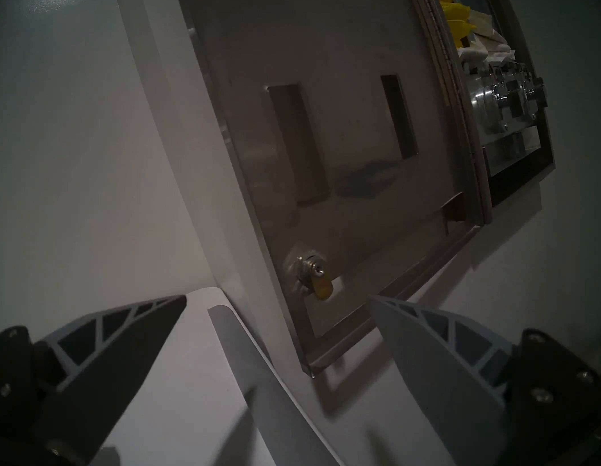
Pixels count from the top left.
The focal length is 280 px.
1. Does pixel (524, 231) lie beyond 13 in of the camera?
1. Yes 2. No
1
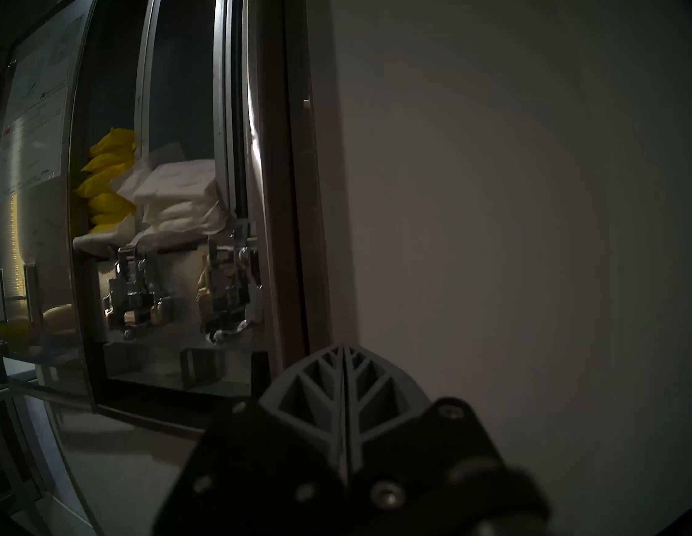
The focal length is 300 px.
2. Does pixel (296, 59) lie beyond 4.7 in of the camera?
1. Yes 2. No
1
